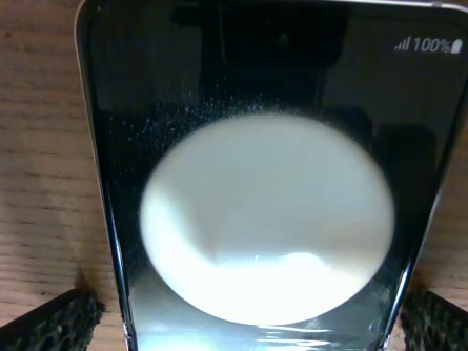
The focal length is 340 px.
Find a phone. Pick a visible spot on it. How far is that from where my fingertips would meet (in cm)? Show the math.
Where the fingertips would meet: at (247, 310), depth ≈ 9.5 cm
Phone: at (364, 66), depth ≈ 6.0 cm
Ahead = object depth − fingertip depth = 6.0 − 9.5 = -3.5 cm
Right of the fingertips ≈ 2.1 cm
Down from the fingertips ≈ -5.5 cm
Distance = √(ahead² + right² + down²) = √((-3.5)² + 2.1² + (-5.5)²) = 6.8 cm
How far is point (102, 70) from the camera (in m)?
0.06
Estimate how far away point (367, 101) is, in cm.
6.3
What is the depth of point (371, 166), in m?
0.07
